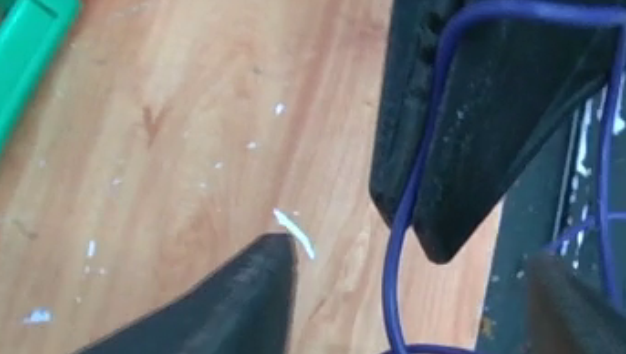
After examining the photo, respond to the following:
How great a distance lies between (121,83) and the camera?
0.456m

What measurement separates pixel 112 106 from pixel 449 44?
0.384 m

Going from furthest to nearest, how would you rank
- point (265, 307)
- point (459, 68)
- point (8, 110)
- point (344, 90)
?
point (344, 90), point (8, 110), point (265, 307), point (459, 68)

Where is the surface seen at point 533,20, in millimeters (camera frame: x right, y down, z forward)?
(25, -18, 87)

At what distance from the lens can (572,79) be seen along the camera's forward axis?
0.337 ft

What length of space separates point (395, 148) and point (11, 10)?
0.364m

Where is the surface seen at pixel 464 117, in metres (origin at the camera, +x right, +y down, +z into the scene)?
(0.018, -0.007, 0.092)

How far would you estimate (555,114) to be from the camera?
10.4 cm

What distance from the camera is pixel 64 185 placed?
1.446 feet

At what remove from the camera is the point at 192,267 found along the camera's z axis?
1.417 ft

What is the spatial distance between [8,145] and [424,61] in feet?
1.286

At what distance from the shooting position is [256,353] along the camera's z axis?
0.384 feet

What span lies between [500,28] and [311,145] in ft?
1.194

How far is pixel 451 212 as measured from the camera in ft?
0.320

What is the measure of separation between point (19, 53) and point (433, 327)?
0.257 m

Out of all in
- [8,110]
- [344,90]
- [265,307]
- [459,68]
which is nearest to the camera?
[459,68]

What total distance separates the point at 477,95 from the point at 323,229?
351mm

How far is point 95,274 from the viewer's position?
430 millimetres

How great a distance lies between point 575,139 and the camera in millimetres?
460

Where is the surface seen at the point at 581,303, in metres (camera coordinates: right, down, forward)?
(0.038, 0.018, 0.107)

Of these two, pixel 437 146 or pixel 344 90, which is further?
pixel 344 90

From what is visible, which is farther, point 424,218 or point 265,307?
point 265,307

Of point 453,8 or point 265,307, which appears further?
point 265,307
